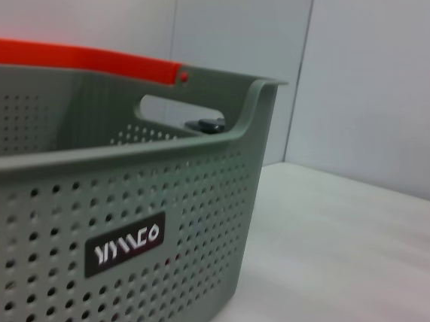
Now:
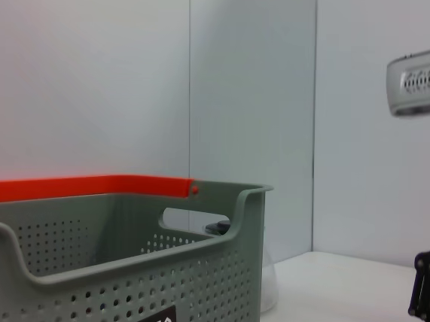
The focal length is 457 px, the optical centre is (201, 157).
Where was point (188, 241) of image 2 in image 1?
[169, 137]
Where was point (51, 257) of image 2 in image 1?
[1, 137]
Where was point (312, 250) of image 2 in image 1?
[283, 161]
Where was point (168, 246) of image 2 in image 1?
[144, 140]
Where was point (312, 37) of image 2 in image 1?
out of view
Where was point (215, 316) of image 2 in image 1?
[206, 226]
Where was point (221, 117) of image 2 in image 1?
out of view
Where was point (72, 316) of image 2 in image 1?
[32, 215]
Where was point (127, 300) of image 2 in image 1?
[108, 200]
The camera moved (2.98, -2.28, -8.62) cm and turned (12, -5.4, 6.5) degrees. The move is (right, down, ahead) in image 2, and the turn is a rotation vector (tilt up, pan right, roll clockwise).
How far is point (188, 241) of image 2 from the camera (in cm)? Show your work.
In image 1: (169, 137)
Lens distortion: small
Without the rotation = (169, 137) rotated by (-12, 5.4, -6.5) degrees = (215, 235)
Shift in x = 215 - 188 = 27 px
Pixels from centre = 215 - 201 = 14 px
Depth = (focal length * move right - pixels from centre * move ahead) / shift = (457 * 2.98 - 14 * (-8.62)) / 27 = (1361.86 - (-120.68)) / 27 = 1482.54 / 27 = 54.9 cm
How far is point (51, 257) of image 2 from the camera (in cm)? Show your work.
In image 1: (1, 137)
Lens distortion: small
Without the rotation = (1, 137) rotated by (-12, 5.4, -6.5) degrees = (52, 252)
Shift in y = 252 - 257 = -5 px, too small to triangulate
Depth ≈ 54.1 cm
